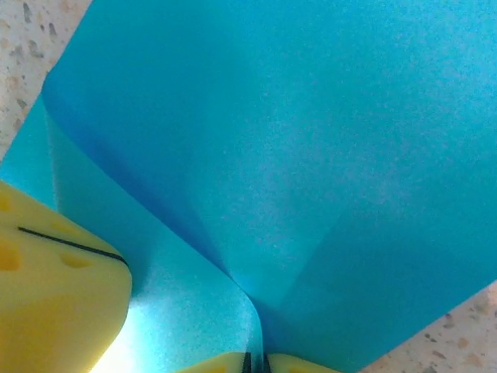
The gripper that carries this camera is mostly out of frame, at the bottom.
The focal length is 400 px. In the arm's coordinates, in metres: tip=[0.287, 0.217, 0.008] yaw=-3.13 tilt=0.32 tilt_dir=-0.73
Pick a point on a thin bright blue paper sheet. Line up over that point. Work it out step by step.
Thin bright blue paper sheet: at (333, 154)
Spot straight below the gripper: (256, 371)
Offset right in the picture ≈ 0.017 m
Offset up in the picture ≈ 0.050 m
Picture right, in the arm's axes = (cos(yaw), sin(yaw)) = (cos(-3.13), sin(-3.13)) = (-1.000, -0.012)
Picture up, in the arm's axes = (-sin(yaw), cos(yaw)) = (0.012, -1.000)
Move = offset right * picture right + offset up * picture up = 0.017 * (-1.000, -0.012) + 0.050 * (0.012, -1.000) = (-0.016, -0.050) m
New position = tip + move = (0.287, 0.217) + (-0.016, -0.050) = (0.271, 0.167) m
Distance to move = sqrt((-0.016)^2 + (-0.050)^2) = 0.052 m
Lined up to begin with (within 0.02 m)? 0.052 >= 0.02, so no
